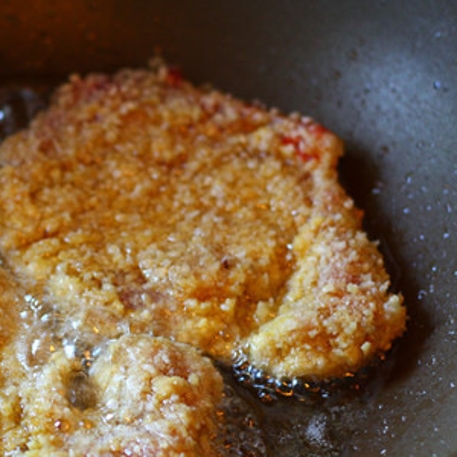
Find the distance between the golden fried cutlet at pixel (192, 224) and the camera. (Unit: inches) 14.6 in
